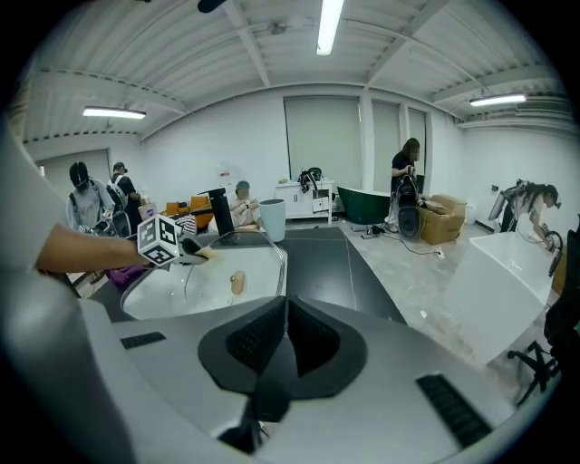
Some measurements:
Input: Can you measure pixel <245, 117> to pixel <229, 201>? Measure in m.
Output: 1.89
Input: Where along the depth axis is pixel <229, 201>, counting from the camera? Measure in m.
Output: 2.05
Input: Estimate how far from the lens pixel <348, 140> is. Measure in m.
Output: 2.45
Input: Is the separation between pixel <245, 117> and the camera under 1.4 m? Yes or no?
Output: no
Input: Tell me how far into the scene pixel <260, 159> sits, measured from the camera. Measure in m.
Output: 2.63
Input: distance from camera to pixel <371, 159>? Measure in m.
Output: 2.43
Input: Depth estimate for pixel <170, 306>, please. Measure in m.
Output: 0.22
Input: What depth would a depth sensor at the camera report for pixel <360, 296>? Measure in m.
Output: 0.21
